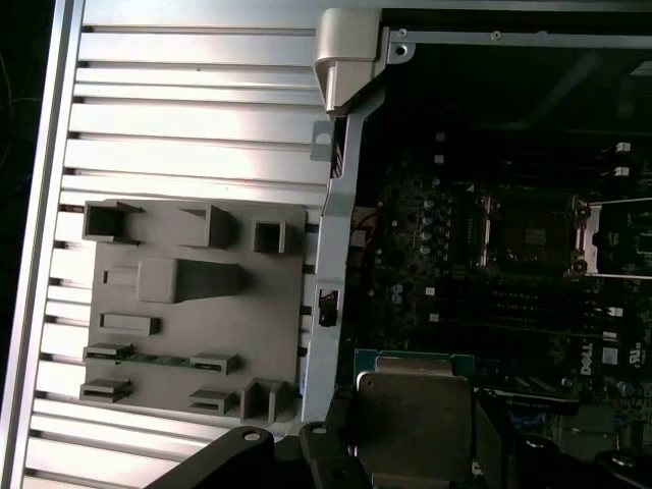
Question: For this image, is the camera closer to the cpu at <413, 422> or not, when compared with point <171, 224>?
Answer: Yes

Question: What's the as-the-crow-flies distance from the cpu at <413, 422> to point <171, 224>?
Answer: roughly 335 mm

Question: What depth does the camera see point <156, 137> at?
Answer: It's roughly 420 mm from the lens.

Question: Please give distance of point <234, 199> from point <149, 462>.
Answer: roughly 275 mm

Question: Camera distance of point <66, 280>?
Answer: Depth: 425 mm.

